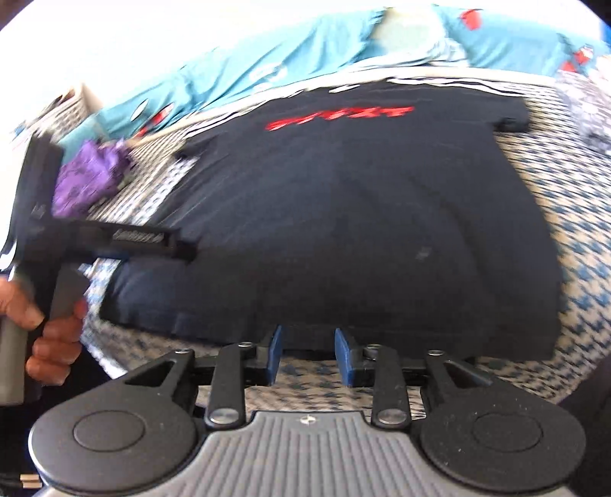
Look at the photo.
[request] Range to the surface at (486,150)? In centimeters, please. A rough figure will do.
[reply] 24
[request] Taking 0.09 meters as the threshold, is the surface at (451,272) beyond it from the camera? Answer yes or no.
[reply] Yes
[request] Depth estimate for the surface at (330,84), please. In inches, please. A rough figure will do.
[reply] 19
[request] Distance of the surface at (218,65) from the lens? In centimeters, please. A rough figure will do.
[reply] 53
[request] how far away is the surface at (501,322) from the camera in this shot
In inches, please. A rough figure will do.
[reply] 6
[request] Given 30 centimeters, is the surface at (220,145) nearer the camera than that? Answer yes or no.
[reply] No
